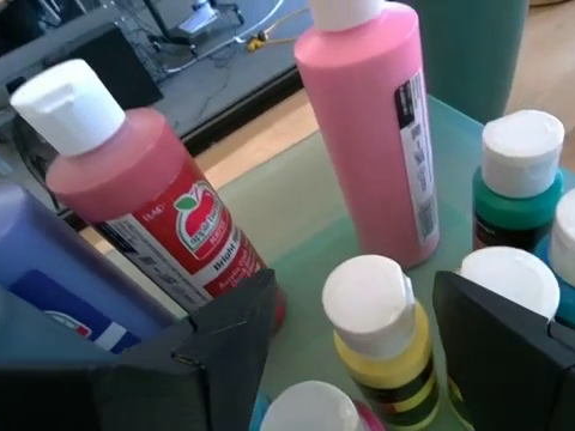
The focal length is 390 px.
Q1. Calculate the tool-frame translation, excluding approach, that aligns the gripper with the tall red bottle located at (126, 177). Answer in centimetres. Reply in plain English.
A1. In the gripper's own frame, pointing the fingers straight at the tall red bottle located at (126, 177) calls for a shift of 7.7 centimetres left and 2.3 centimetres up.

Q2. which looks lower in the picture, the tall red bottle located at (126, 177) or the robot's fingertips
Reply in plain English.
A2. The robot's fingertips are lower in the picture.

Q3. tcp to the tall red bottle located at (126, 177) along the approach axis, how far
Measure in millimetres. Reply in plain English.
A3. The forward distance from the fingertips along the approach axis to the tall red bottle located at (126, 177) is 36 millimetres.

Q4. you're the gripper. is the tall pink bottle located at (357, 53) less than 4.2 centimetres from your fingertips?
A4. No

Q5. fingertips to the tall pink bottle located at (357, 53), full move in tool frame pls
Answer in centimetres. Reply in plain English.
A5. Measured from the fingertips in the tool frame, the tall pink bottle located at (357, 53) lies 0.4 centimetres right, 6.4 centimetres up and 5.2 centimetres forward.

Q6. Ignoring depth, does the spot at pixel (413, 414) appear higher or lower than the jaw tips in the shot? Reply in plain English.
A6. The spot at pixel (413, 414) is lower in the shot.

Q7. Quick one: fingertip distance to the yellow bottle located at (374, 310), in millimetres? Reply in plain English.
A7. The separation between the fingertips and the yellow bottle located at (374, 310) measures 9 millimetres.

